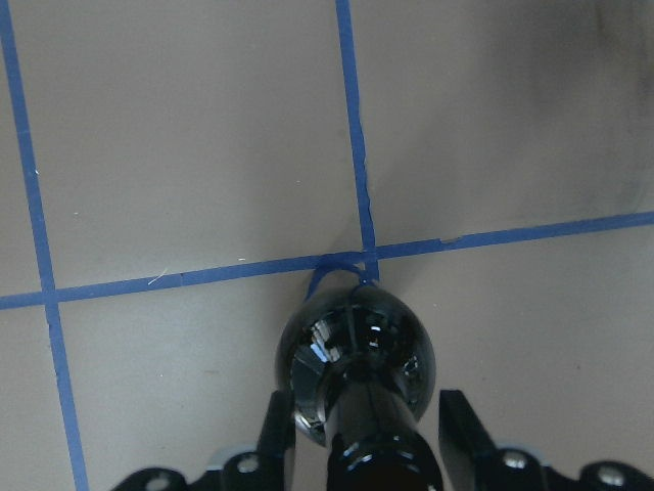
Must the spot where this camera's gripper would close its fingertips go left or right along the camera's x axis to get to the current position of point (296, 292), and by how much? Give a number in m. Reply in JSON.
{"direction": "left", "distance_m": 0.038}

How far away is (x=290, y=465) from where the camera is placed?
5.39 inches

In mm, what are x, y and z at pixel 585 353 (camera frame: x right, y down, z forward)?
(199, 85, 370)

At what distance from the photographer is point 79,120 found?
34.5 cm

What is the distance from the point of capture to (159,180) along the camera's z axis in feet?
1.147

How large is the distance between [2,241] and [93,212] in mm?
71

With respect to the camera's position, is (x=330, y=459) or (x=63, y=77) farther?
(x=63, y=77)

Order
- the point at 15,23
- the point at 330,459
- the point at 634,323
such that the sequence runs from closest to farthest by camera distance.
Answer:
the point at 330,459
the point at 15,23
the point at 634,323

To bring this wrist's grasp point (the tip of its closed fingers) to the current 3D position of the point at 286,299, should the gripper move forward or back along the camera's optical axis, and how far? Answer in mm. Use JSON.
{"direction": "forward", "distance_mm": 198}

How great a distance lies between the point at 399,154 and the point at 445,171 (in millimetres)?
37

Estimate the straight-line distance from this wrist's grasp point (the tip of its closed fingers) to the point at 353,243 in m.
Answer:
0.206

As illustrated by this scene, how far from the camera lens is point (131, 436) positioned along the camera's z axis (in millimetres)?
363

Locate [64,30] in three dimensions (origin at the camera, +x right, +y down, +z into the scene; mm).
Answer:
(-193, -155, 340)

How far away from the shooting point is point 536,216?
14.20 inches

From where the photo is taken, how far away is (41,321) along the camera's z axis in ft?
1.162

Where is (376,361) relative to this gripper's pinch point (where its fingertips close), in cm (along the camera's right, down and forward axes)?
(0.5, -1.4, 1.8)

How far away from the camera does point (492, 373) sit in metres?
0.369

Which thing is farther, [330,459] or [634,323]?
[634,323]

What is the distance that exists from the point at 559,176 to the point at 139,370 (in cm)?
35.2

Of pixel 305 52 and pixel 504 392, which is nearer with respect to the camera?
pixel 305 52

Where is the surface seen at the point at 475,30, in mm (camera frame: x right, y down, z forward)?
(107, -159, 349)

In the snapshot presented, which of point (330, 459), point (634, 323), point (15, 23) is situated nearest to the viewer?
point (330, 459)

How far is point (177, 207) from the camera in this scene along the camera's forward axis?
351 mm

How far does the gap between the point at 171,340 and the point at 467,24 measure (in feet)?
1.062

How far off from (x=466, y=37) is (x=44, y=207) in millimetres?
336

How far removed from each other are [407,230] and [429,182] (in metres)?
0.040

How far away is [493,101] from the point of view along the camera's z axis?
354 millimetres
